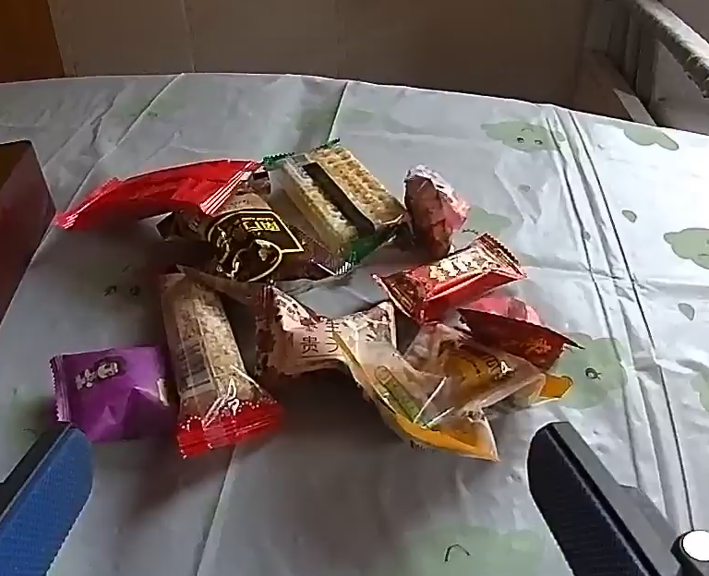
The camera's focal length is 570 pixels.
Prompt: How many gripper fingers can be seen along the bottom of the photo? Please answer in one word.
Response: Two

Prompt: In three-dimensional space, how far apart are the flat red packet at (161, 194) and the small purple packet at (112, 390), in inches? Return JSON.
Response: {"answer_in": 4.8}

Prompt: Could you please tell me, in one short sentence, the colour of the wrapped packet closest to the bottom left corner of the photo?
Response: The packet is purple.

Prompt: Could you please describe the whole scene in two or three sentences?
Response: A pile of assorted wrapped snacks or sweets lies on a table covered with a pale, wrinkled tablecloth with green patterns. The tips of a gripper reach in from the bottom corners, and part of a dark red object is visible at the left edge.

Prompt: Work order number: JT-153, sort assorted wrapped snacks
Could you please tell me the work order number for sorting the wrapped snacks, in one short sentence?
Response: The work order number is JT-153.

